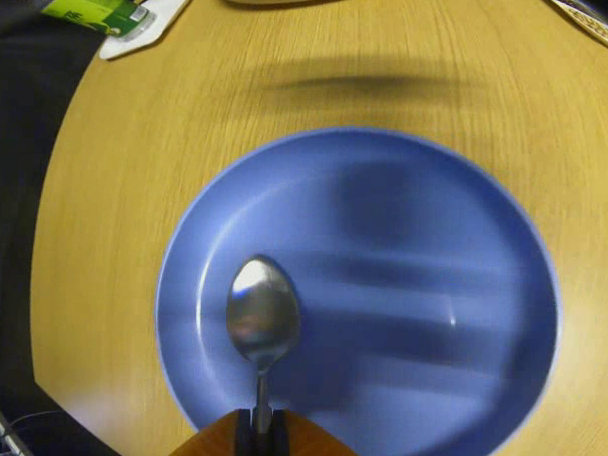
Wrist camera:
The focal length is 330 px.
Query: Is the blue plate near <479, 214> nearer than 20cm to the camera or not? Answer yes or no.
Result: Yes
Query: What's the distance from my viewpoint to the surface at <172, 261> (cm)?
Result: 17cm
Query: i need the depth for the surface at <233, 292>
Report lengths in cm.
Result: 17cm
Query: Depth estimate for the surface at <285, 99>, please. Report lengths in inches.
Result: 8in
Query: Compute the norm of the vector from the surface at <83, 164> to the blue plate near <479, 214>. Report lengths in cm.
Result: 36cm
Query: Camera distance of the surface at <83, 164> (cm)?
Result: 29cm
